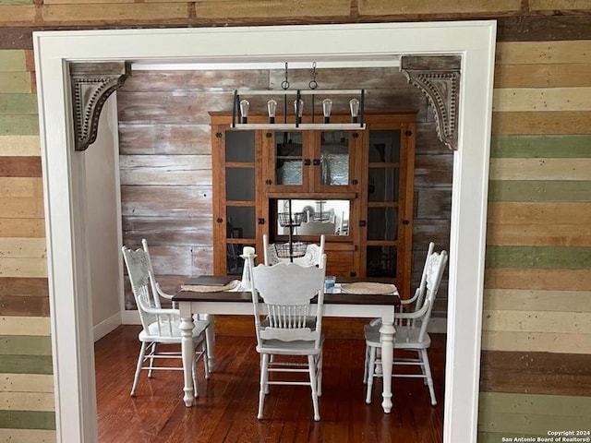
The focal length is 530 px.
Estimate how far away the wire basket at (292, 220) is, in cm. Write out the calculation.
Opposite edges: (277, 219), (303, 219)
Actual size ≈ 22.7 cm
Size in the image = 303 − 277 = 26 px
Depth = focal length × actual size / size in the image = 530 × 22.7 / 26 = 462.7 cm
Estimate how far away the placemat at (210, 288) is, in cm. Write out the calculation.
Opposite edges: (180, 290), (240, 284)
Actual size ≈ 37.8 cm
Size in the image = √((240 − 180)² + (290 − 284)²) = 60 px
Depth = focal length × actual size / size in the image = 530 × 37.8 / 60 = 333.9 cm
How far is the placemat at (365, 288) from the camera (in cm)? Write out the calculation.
Opposite edges: (340, 287), (397, 289)
Actual size ≈ 36.2 cm
Size in the image = √((397 − 340)² + (289 − 287)²) = 57 px
Depth = focal length × actual size / size in the image = 530 × 36.2 / 57 = 336.6 cm
